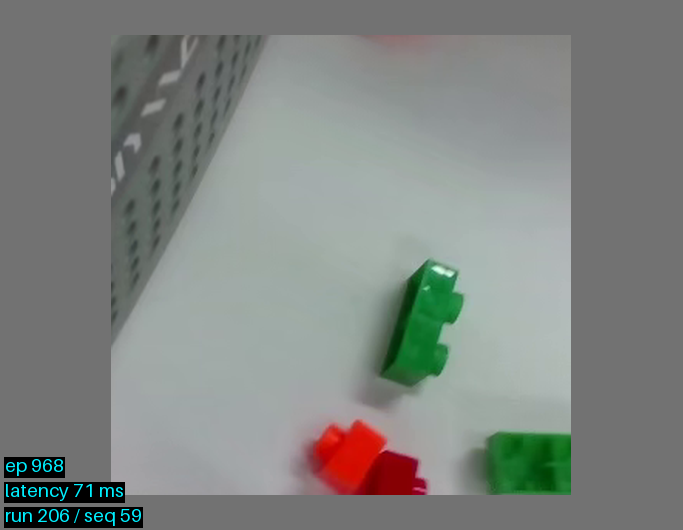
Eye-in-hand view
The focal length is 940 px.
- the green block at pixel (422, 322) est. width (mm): 14
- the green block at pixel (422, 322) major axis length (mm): 34
